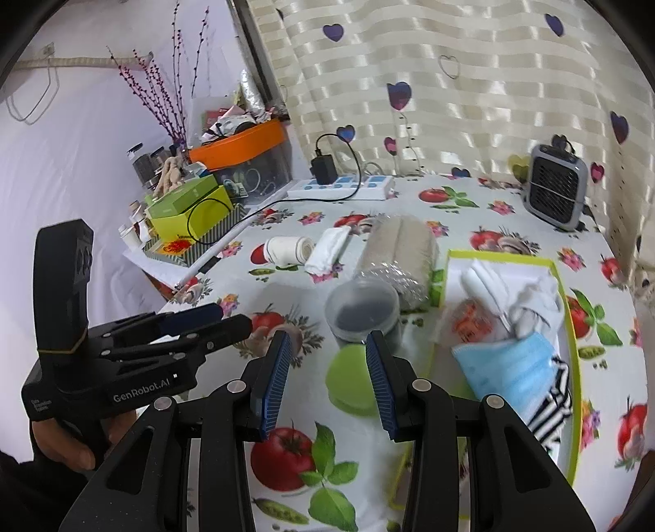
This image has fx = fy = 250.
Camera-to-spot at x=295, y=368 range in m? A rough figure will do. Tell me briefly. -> Its depth is about 0.26 m.
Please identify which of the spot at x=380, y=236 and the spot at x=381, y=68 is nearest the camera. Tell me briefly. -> The spot at x=380, y=236, it seems.
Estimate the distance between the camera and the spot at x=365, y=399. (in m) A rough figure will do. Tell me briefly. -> Its depth is about 0.16 m.
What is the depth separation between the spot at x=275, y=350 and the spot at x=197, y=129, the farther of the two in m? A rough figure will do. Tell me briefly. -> My estimate is 0.49 m.
